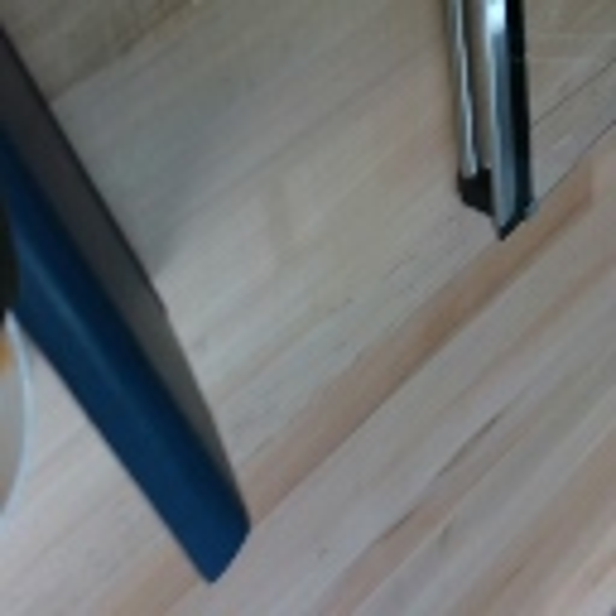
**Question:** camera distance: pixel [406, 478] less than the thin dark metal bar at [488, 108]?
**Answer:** no

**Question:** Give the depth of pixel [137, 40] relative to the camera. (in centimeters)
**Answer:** 25.2 centimeters, roughly.

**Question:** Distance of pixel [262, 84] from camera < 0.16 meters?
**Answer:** no

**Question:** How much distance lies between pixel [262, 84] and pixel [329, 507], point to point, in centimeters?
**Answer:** roughly 20.0 centimeters

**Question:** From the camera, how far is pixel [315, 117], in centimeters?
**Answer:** The depth is 30.1 centimeters.

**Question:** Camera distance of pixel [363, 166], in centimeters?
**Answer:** Its depth is about 32.2 centimeters.

